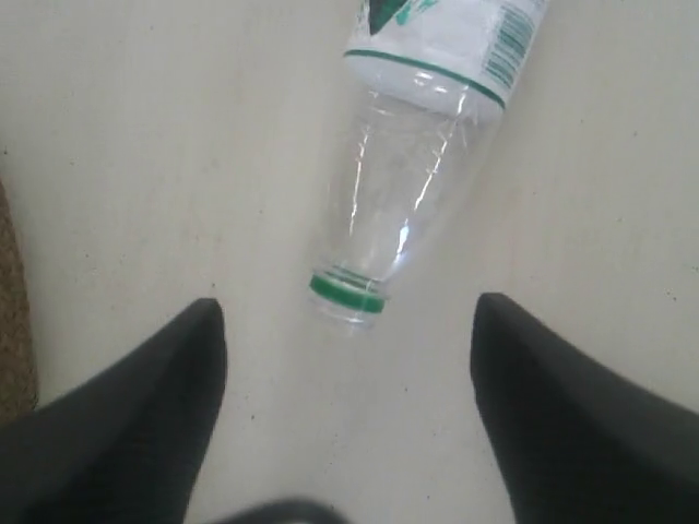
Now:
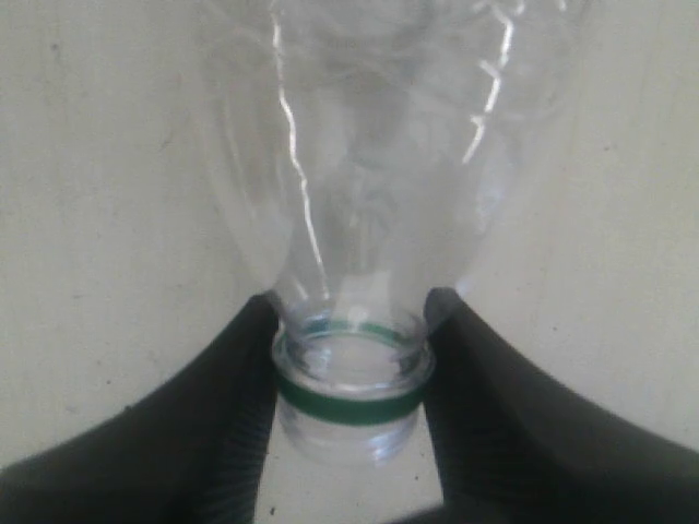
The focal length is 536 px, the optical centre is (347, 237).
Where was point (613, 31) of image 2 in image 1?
[526, 238]
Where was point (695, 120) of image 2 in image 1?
[577, 284]
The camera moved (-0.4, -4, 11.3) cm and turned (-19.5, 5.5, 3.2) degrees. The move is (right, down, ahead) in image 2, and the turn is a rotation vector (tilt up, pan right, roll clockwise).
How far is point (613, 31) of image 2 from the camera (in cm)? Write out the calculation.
Same point in image 1: (526, 238)
Lens distortion: small
Without the rotation = (526, 238) rotated by (19.5, -5.5, -3.2) degrees = (474, 42)
Disparity in x = 474 − 613 = -139 px
Pixels from centre = 474 − 347 = 127 px
Depth = (focal length × move right − pixels from centre × move ahead) / disparity = (536 × (-0.4) − 127 × 11.3) / (-139) = (-214.4 − 1435.1) / (-139) = -1649.5 / (-139) = 11.9 cm
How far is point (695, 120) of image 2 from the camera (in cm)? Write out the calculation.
Same point in image 1: (577, 284)
Lens distortion: small
Without the rotation = (577, 284) rotated by (19.5, -5.5, -3.2) degrees = (521, 88)
Disparity in x = 521 − 695 = -174 px
Pixels from centre = 521 − 347 = 174 px
Depth = (focal length × move right − pixels from centre × move ahead) / disparity = (536 × (-0.4) − 174 × 11.3) / (-174) = (-214.4 − 1966.2) / (-174) = -2180.6 / (-174) = 12.5 cm
